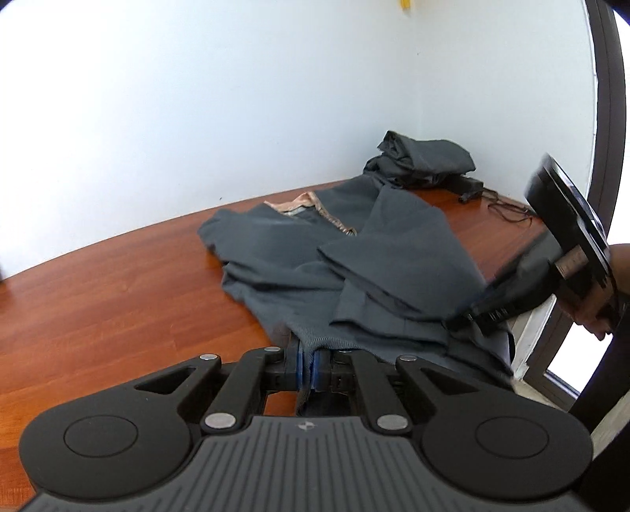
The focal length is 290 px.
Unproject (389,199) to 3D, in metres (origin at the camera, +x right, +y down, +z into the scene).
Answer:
(0.176, -0.139, 0.580)

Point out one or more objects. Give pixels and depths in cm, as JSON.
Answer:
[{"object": "dark grey garment", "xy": [377, 271], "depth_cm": 38.5}, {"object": "red-brown wooden table", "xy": [118, 307], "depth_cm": 41.1}]

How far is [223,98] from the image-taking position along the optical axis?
686 mm

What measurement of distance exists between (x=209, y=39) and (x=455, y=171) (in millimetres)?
830

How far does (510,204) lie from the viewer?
733mm

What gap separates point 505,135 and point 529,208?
271 millimetres

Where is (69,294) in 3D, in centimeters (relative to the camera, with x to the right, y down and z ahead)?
(-47.6, 5.7, 45.0)

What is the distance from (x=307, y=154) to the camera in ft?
2.895

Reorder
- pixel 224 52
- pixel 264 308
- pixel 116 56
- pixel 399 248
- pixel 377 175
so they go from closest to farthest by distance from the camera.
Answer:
pixel 264 308 → pixel 399 248 → pixel 116 56 → pixel 224 52 → pixel 377 175

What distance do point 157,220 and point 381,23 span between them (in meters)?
1.027

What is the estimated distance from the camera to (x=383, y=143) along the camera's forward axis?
2.903 feet

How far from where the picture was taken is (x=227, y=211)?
574 mm

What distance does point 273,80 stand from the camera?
72.6 centimetres

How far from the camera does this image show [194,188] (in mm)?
759

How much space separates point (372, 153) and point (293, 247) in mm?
711

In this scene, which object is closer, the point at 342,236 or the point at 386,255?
the point at 386,255

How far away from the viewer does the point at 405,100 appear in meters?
0.967

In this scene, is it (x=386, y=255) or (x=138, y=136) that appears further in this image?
(x=138, y=136)
